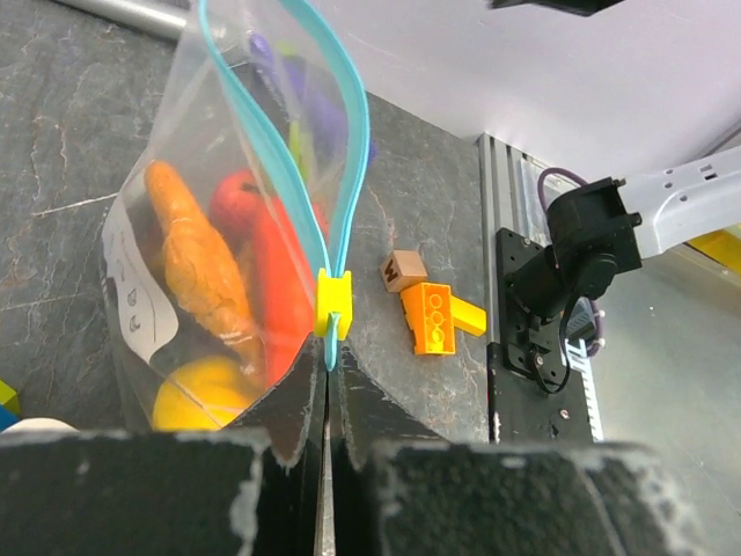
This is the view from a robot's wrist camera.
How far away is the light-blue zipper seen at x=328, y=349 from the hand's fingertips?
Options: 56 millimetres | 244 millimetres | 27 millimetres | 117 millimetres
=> 27 millimetres
